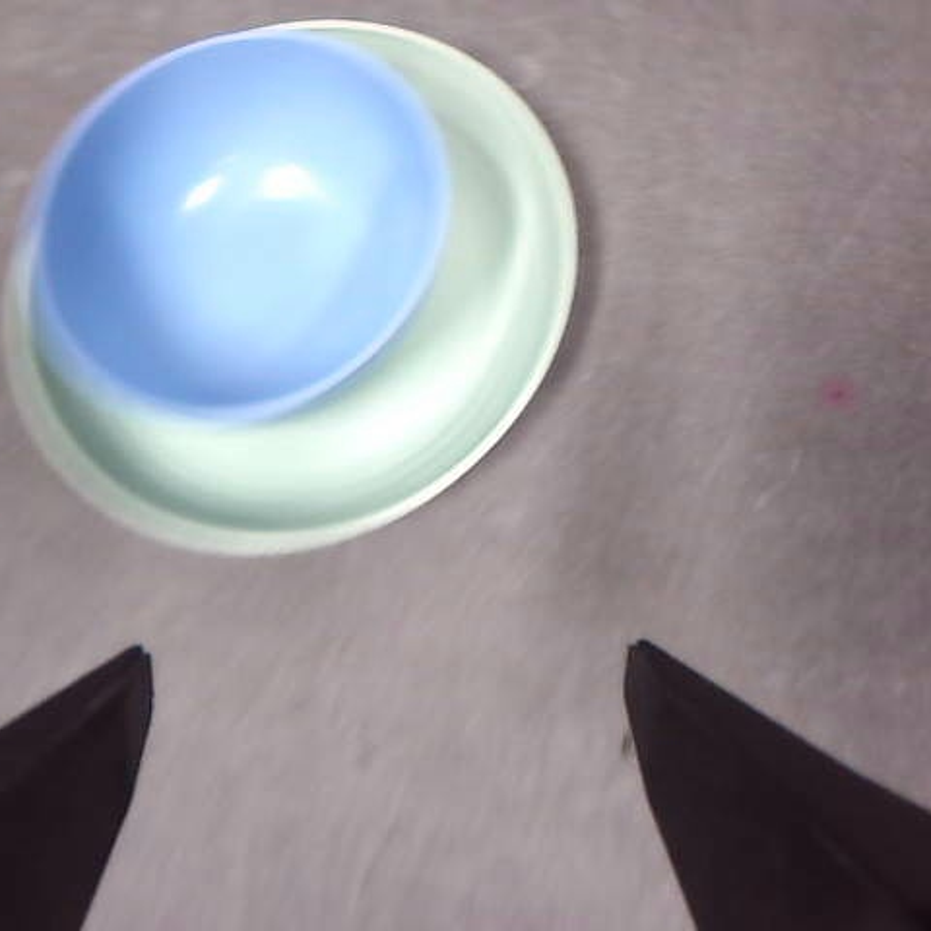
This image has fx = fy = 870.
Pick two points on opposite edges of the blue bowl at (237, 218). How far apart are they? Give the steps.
Actual size ≈ 13.8 cm
Opposite edges: (50, 164), (431, 279)
Size in the image = √((431 - 50)² + (279 - 164)²) = 398 px
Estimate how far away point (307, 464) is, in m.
0.312
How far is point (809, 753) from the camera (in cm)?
9.0
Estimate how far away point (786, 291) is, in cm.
30.7
